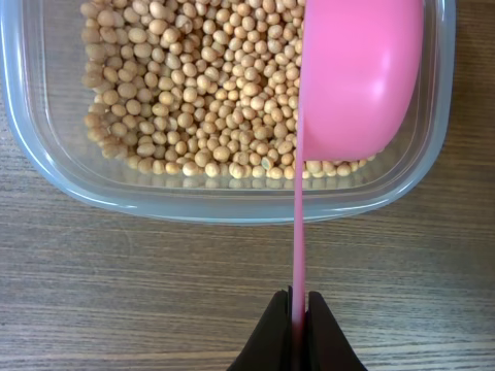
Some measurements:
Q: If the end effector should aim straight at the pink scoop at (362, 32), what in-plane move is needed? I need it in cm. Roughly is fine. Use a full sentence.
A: Depth aside, aligning with the pink scoop at (362, 32) needs a move of 2 cm right and 7 cm up.
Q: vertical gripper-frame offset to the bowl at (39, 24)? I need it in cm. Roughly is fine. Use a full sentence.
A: To bring the jaws onto the bowl at (39, 24) vertically in the wrist view, the gripper should travel 7 cm up.
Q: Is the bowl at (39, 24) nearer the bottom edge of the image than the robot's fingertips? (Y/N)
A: N.
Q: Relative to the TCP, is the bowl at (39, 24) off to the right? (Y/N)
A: N.
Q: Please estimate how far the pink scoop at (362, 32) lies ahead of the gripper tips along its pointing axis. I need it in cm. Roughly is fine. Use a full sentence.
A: Along where the gripper points, the separation between its tips and the pink scoop at (362, 32) is 3 cm.
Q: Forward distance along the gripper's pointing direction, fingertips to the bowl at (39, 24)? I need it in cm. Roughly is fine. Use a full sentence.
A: In the pointing direction, the distance still to close between the jaws and the bowl at (39, 24) is 6 cm.
